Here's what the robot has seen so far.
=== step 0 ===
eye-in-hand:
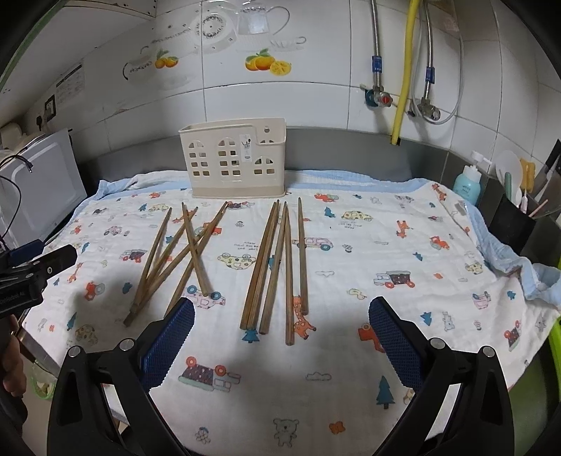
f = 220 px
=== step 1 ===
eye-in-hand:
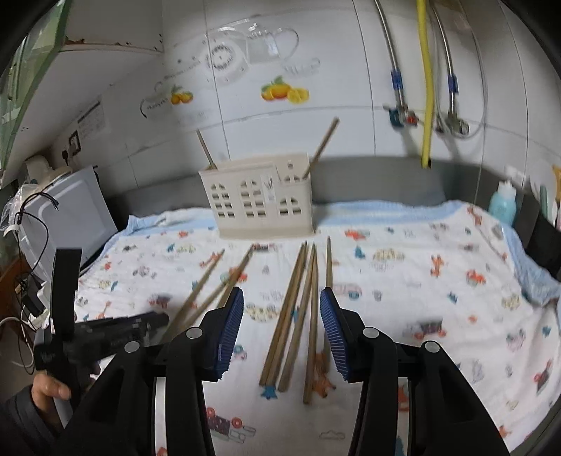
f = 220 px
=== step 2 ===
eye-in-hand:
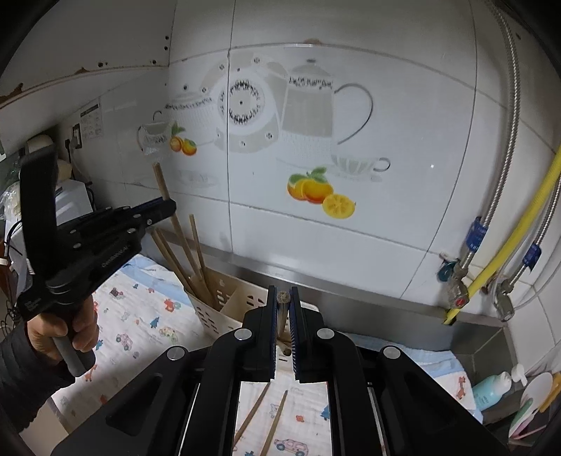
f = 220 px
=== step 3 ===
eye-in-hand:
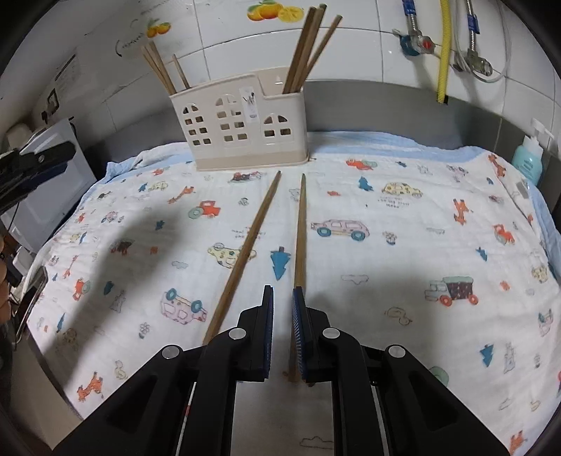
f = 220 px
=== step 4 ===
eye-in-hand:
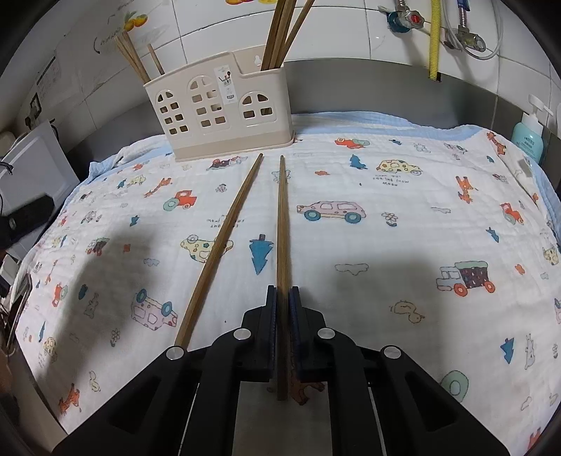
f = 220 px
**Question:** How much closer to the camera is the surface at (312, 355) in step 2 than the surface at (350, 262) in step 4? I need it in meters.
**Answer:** 0.07

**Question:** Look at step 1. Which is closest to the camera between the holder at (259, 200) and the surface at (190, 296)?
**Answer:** surface at (190, 296)

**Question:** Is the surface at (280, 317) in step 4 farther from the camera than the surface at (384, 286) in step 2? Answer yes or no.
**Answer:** No

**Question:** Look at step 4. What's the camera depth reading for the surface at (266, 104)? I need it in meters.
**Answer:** 0.23

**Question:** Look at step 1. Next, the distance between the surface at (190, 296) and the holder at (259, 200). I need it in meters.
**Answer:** 0.19

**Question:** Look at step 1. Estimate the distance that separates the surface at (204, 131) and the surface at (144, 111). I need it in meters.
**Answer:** 0.20

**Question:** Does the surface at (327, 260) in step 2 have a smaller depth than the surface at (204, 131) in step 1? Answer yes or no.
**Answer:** Yes

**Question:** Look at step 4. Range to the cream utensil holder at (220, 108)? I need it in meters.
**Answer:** 0.23

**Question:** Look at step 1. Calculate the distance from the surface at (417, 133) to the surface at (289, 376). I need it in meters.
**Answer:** 0.51

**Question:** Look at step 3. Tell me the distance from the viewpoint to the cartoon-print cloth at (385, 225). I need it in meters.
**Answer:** 0.20

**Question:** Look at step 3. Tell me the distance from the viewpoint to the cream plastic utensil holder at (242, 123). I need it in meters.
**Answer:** 0.26

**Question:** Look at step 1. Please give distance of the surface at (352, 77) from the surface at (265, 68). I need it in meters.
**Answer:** 0.18

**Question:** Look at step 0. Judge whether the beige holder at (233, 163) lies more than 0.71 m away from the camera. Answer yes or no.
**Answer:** No

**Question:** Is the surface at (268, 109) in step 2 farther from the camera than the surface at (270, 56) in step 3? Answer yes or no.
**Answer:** No

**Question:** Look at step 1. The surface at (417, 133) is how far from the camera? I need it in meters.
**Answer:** 0.37

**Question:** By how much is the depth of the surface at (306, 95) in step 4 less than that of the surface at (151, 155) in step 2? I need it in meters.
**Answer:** 0.05

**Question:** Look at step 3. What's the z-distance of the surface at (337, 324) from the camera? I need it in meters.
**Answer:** 0.14

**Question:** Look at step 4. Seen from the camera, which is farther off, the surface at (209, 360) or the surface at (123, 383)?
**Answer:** surface at (123, 383)

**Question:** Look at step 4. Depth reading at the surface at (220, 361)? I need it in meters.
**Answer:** 0.06

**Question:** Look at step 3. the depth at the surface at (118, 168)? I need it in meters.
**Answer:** 0.44

